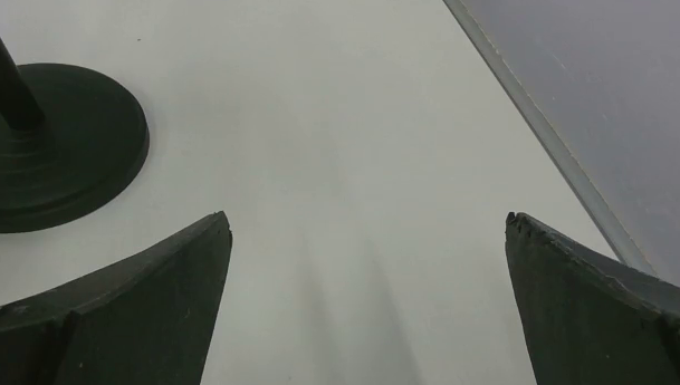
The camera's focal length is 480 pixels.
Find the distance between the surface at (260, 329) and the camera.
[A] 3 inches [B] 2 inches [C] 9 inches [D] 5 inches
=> C
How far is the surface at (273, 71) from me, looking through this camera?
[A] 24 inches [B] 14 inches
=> B
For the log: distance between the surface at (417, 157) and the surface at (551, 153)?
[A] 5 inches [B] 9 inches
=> A
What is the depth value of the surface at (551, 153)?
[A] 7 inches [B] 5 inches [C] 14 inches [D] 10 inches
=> C
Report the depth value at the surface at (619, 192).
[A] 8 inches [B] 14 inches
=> B
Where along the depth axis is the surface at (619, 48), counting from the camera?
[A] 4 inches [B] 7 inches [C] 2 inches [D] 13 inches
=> D
